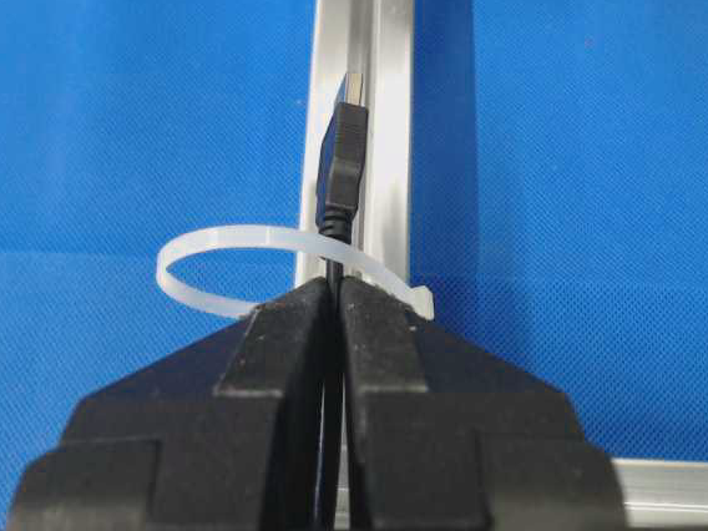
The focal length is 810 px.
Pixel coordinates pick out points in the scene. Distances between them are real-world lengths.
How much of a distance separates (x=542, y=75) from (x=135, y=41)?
140 millimetres

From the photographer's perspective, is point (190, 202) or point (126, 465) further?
point (190, 202)

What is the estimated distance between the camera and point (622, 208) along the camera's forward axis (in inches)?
10.05

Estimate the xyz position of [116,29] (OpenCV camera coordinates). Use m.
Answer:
(-0.083, -0.082, 0.281)

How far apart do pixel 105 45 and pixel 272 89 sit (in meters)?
0.061

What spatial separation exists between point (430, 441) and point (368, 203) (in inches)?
5.98

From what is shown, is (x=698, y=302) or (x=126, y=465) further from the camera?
(x=698, y=302)

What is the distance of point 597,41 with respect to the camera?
28.3 cm

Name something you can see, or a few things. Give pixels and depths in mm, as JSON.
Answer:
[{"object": "plug", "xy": [345, 152], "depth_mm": 162}]

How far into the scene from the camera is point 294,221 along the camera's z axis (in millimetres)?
250

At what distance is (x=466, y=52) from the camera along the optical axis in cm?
27.9

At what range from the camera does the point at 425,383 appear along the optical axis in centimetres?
8.6

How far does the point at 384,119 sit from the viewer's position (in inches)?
9.14

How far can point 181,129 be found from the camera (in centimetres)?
26.4

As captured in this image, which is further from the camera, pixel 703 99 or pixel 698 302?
pixel 703 99

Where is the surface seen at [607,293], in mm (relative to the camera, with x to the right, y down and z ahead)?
(76, 8, 243)

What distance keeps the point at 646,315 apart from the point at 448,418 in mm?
180

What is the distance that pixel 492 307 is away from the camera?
0.240 metres
